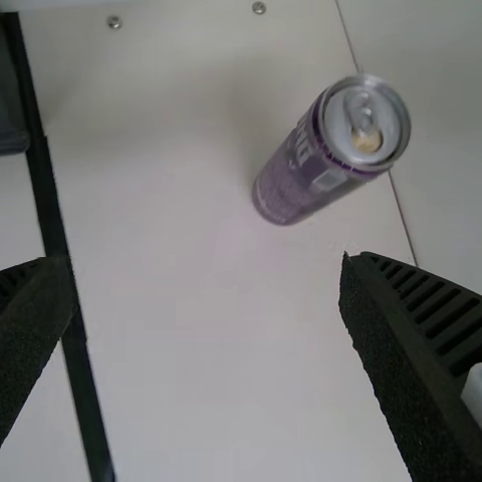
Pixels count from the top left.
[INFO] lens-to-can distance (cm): 25.3
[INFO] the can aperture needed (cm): 5.1
